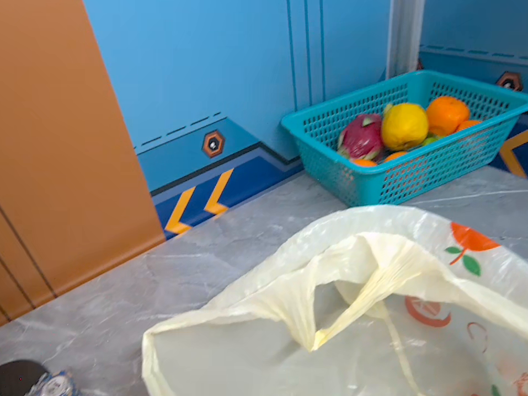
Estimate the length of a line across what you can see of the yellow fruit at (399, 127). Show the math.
Real size ≈ 7.5 cm
Edges: (381, 127), (427, 127)
Size in the image = 427 − 381 = 46 px
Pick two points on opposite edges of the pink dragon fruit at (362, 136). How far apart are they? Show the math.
Real size ≈ 7.3 cm
Edges: (340, 135), (381, 137)
Size in the image = √((381 − 340)² + (137 − 135)²) = 41 px
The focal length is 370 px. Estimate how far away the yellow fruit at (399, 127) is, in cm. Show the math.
Distance from the camera = focal length × real size / size in the image = 370 × 7.5 / 46 = 60.3 cm
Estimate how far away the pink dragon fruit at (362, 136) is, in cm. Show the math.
Distance from the camera = focal length × real size / size in the image = 370 × 7.3 / 41 = 65.9 cm
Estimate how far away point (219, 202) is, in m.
0.720
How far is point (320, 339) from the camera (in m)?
0.373
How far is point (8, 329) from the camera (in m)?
0.552
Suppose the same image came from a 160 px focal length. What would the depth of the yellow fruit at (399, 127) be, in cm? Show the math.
Distance from the camera = focal length × real size / size in the image = 160 × 7.5 / 46 = 26.1 cm
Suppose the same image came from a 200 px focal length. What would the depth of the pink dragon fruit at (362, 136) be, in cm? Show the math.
Distance from the camera = focal length × real size / size in the image = 200 × 7.3 / 41 = 35.6 cm
